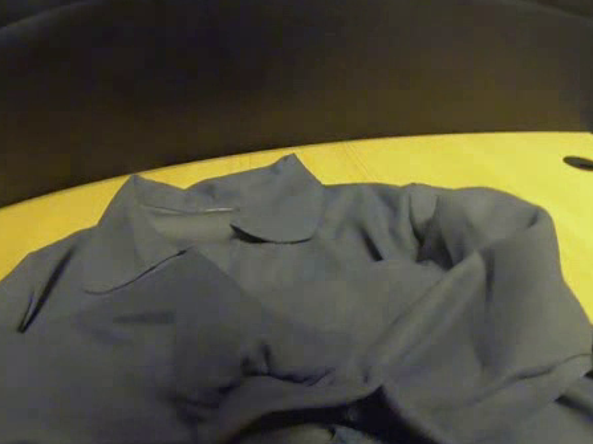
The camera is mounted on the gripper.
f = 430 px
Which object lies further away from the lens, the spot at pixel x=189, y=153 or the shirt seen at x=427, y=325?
The spot at pixel x=189, y=153
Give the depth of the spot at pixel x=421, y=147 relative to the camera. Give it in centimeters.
49.8cm
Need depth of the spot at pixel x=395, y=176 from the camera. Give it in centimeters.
42.9cm
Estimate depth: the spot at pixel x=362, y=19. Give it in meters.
0.408m
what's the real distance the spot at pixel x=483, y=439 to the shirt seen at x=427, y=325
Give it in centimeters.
7.0cm
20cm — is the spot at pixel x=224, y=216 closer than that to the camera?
No
